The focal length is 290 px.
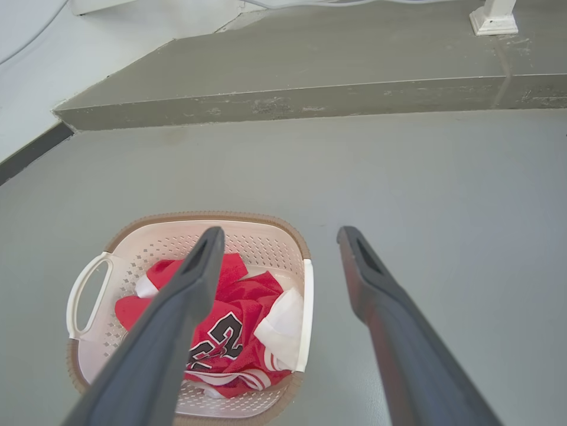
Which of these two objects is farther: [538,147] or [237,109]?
[237,109]

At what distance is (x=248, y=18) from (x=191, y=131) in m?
0.358

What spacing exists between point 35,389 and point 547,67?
1024 mm

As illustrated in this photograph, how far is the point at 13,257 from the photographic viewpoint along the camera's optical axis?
0.616 meters

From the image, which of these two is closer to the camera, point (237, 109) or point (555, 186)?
point (555, 186)

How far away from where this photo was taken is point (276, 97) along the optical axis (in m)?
0.610

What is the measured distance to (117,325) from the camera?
0.386 m

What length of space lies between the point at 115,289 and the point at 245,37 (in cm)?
66.0

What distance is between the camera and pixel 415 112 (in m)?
0.586

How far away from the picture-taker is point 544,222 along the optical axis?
43.3 centimetres

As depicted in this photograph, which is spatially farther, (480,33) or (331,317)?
(480,33)

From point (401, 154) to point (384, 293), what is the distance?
1.693 feet

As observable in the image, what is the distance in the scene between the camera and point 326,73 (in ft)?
1.940

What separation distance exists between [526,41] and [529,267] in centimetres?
42.0

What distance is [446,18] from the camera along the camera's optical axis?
0.606 m

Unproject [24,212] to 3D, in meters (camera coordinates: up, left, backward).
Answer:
(0.002, 0.646, -0.683)

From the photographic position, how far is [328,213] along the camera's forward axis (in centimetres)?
51.2

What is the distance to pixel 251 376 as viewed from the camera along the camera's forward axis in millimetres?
349

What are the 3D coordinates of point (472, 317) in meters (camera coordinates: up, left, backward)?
(-0.138, -0.249, -0.392)

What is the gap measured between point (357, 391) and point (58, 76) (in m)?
0.936

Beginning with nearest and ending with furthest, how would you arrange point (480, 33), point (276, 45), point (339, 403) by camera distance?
1. point (339, 403)
2. point (480, 33)
3. point (276, 45)

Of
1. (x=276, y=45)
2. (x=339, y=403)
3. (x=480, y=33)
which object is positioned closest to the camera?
(x=339, y=403)

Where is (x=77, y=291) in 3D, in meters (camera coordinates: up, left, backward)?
(-0.096, 0.251, -0.341)
